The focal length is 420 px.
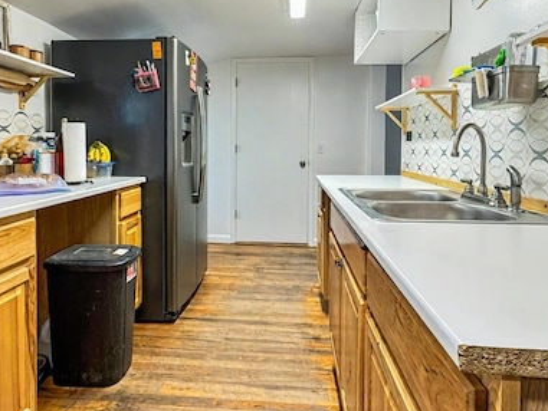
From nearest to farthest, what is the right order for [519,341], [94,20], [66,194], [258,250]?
[519,341] < [66,194] < [94,20] < [258,250]

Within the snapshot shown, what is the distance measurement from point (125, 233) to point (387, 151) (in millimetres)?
2806

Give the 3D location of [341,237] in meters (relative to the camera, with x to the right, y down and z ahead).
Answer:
(0.29, 0.13, 1.80)

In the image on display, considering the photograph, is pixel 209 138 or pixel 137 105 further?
pixel 209 138

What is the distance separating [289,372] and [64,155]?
1.65 meters

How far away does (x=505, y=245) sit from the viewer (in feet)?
3.36

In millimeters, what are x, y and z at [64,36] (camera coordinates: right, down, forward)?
(-1587, -1282, 2957)

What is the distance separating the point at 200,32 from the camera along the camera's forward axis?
343cm

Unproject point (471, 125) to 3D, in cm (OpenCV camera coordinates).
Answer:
(82, -34, 173)

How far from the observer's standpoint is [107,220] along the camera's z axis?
2367mm

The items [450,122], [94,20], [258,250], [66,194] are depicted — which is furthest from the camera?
[258,250]

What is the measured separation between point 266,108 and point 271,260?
5.52 ft

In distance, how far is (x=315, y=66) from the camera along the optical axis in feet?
14.7

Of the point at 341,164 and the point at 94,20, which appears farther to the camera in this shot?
the point at 341,164

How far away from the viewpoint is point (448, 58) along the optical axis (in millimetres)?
2388

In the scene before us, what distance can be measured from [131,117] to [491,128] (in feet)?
6.71

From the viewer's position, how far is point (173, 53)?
2.52m

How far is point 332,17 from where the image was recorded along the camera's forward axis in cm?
311

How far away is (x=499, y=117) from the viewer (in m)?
1.78

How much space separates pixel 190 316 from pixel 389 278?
6.90 ft

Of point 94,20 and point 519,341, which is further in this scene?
point 94,20

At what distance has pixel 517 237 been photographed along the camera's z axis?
1108mm

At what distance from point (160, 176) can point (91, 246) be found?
68cm
